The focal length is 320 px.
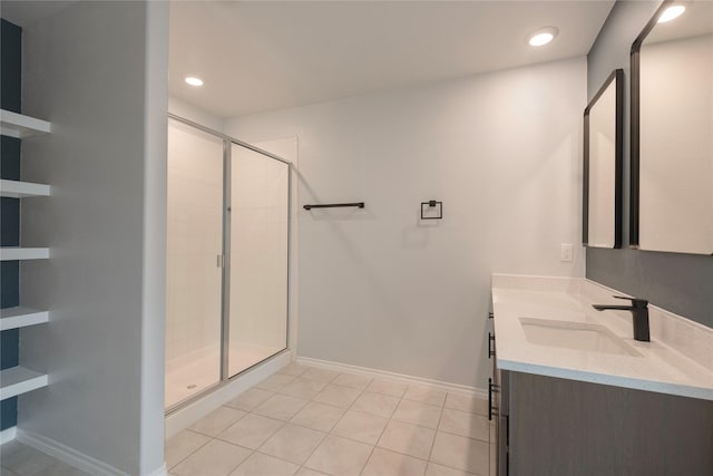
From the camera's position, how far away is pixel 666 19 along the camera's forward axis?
114cm

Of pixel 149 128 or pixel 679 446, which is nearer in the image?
pixel 679 446

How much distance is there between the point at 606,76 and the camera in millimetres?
1746

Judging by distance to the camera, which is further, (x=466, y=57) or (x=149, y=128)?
(x=466, y=57)

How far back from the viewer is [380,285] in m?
2.66

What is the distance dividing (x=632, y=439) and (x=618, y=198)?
1092mm

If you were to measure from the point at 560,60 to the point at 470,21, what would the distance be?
83 cm

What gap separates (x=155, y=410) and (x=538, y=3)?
9.01 ft

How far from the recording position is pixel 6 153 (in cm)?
177

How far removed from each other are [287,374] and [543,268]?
7.15ft

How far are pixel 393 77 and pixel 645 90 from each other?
1.58 meters

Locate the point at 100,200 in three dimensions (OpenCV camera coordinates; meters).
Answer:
(-1.23, -0.18, 1.53)

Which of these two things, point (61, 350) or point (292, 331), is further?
point (292, 331)

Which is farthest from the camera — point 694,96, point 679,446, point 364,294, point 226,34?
point 364,294

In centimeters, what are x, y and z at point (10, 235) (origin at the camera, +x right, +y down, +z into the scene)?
(-195, -1, 180)

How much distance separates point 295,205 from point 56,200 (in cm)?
165

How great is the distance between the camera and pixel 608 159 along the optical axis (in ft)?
5.31

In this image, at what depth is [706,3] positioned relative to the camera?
971 millimetres

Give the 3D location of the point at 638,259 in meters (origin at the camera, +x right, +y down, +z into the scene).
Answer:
(1.23, 0.09, 1.38)

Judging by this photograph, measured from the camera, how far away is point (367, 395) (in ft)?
7.83

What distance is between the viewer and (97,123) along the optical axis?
1.55 m

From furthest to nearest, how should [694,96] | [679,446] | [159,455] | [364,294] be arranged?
[364,294] > [159,455] > [694,96] > [679,446]

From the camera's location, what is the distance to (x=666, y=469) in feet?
2.80
